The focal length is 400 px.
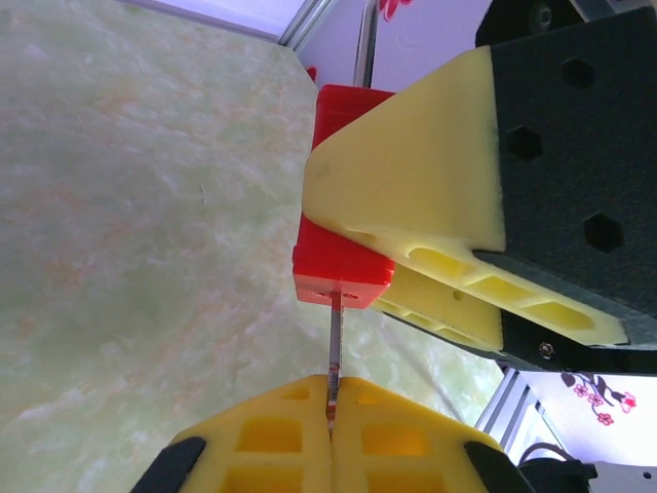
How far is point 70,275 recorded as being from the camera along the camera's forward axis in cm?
30.9

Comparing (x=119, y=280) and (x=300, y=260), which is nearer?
(x=300, y=260)

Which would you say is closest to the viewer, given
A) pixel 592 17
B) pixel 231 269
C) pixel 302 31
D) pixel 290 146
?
pixel 592 17

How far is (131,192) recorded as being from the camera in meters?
0.38

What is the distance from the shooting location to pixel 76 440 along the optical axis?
0.26 m

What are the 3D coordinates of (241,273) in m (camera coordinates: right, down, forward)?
(-0.090, 0.028, 0.417)

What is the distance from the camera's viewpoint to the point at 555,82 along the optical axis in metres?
0.07

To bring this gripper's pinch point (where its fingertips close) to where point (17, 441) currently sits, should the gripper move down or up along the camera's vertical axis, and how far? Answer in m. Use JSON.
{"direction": "down", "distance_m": 0.088}

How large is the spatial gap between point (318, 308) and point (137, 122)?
0.28m

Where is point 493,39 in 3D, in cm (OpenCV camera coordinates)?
(6.0, -7.5, 14.6)

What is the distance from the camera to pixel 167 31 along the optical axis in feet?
1.81

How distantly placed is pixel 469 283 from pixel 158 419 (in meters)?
0.29

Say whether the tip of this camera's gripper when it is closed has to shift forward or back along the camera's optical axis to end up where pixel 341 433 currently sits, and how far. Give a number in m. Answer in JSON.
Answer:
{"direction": "back", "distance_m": 0.029}

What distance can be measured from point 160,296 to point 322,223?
1.013 feet

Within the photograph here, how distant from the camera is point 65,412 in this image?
0.26 metres

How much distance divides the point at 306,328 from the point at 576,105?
39.3 cm

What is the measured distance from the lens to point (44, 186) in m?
0.33

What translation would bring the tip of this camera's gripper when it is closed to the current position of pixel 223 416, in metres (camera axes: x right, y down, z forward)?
(-0.020, 0.001, -0.023)

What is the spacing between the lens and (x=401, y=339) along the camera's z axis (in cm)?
53.0

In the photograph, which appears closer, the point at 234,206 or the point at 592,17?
the point at 592,17

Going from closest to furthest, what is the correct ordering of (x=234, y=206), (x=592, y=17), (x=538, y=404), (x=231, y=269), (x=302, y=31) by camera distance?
(x=592, y=17), (x=231, y=269), (x=234, y=206), (x=538, y=404), (x=302, y=31)

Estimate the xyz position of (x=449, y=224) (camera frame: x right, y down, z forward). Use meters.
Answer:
(0.019, -0.003, 0.062)

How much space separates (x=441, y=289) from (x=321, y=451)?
0.225 ft

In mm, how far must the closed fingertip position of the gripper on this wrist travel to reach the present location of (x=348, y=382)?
10

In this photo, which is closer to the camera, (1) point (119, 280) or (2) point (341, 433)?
(2) point (341, 433)

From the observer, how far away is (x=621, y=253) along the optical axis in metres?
0.06

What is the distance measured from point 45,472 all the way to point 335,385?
0.849ft
